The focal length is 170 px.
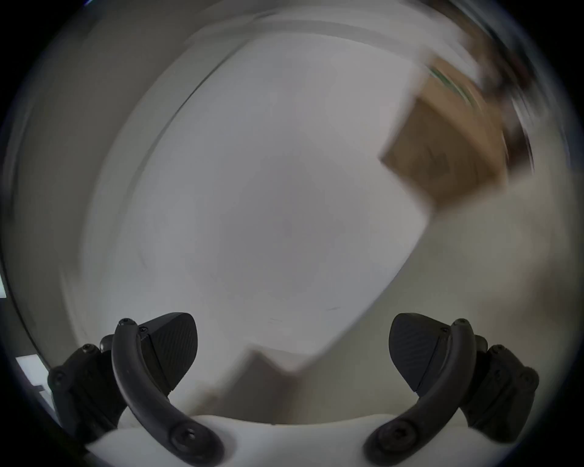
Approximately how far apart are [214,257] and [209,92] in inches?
64.11

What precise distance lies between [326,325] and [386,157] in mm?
1146

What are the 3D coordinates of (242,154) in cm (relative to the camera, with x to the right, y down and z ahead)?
(-36.3, -58.5, 115.6)

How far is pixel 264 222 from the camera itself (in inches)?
44.10

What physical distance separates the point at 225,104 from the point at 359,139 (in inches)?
46.89

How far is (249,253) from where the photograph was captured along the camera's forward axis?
1.134 metres

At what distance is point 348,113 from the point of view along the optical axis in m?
1.010

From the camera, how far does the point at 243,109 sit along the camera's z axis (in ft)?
3.802

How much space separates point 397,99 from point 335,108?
54.1 centimetres

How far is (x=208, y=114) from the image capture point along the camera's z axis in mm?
1230

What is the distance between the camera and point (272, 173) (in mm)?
1114

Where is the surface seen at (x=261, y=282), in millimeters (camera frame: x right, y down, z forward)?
(-206, 323, 1115)

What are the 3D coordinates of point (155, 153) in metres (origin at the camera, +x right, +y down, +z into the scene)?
(-1.515, -0.895, 1.387)

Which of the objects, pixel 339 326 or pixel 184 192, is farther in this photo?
pixel 184 192

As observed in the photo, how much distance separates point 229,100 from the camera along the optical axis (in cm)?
118.6

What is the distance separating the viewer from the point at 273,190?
1112 mm

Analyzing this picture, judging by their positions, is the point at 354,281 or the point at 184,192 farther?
the point at 184,192

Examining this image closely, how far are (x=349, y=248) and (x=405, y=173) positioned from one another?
0.601 meters

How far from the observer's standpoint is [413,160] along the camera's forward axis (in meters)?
0.735

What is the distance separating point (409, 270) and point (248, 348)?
1230 millimetres
